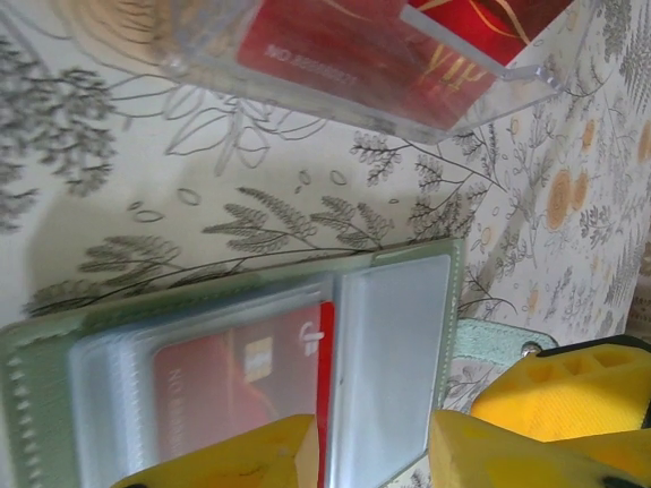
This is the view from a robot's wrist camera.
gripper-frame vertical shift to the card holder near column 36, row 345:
2.5 cm up.
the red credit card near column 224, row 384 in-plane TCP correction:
3.5 cm to the left, 0.2 cm up.
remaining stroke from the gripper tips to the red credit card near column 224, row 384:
1.3 cm.
